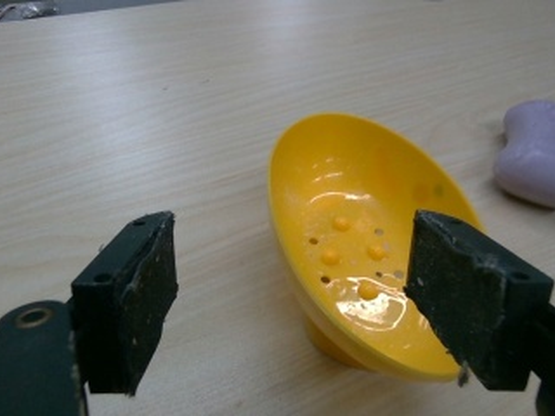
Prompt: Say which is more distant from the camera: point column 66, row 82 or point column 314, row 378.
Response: Point column 66, row 82.

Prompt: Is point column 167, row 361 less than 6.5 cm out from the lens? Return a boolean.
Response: False

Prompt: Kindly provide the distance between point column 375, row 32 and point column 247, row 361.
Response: Approximately 40 cm.

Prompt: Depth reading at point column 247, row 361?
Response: Approximately 15 cm.

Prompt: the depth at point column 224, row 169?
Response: Approximately 24 cm.

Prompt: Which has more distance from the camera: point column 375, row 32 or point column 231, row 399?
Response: Point column 375, row 32.

